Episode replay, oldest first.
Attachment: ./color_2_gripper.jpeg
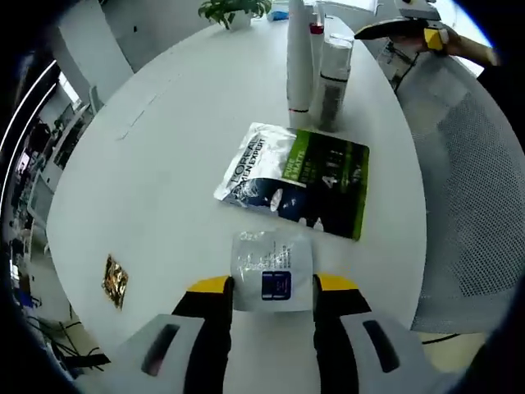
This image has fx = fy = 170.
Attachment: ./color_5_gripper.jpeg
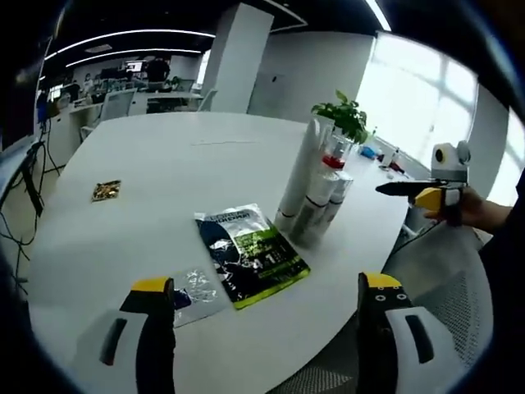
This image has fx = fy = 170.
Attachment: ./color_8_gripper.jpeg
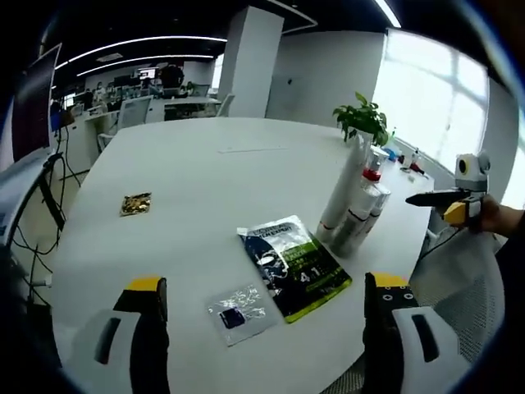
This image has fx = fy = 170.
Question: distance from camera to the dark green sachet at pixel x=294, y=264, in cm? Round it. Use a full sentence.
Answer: The picture puts the dark green sachet at pixel x=294, y=264 at a depth of 23 cm.

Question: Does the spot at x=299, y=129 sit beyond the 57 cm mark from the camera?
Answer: yes

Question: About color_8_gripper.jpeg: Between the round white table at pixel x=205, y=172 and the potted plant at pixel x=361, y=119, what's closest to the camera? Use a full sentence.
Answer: In the comparison between the round white table at pixel x=205, y=172 and the potted plant at pixel x=361, y=119, the closer to the camera is the round white table.

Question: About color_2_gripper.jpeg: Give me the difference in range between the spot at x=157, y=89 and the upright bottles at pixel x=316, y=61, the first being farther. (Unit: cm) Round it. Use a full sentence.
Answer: Depth-wise, the spot at x=157, y=89 exceeds the upright bottles at pixel x=316, y=61 by 24 cm.

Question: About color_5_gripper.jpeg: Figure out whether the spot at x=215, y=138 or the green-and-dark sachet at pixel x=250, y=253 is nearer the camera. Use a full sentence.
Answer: Weighing the green-and-dark sachet at pixel x=250, y=253 against the spot at x=215, y=138 for camera distance, the nearer is the green-and-dark sachet at pixel x=250, y=253.

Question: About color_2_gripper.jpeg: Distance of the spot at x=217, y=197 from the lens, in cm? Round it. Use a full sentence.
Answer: The camera is separated from the spot at x=217, y=197 by 19 cm.

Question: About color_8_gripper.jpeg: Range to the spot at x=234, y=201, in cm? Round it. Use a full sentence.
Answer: Looking through the camera, the spot at x=234, y=201 is about 33 cm away.

